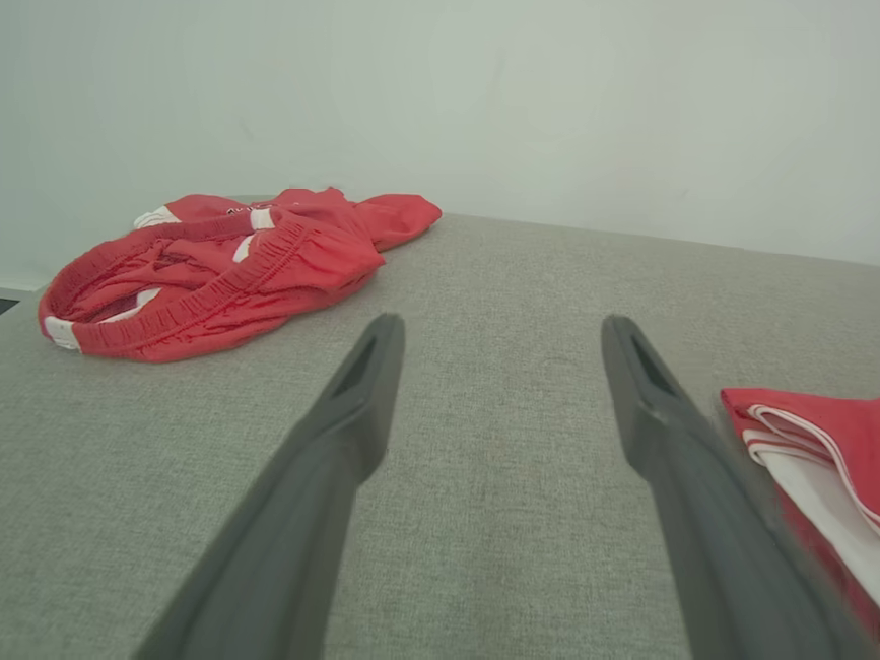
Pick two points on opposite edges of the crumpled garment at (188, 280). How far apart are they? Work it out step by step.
Real span: about 26.9 cm
Opposite edges: (51, 340), (390, 194)
Apparent span = sqrt((390 - 51)^2 + (340 - 194)^2) = 369 px
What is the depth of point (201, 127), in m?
0.647
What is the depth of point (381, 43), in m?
0.592
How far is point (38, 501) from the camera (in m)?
0.200
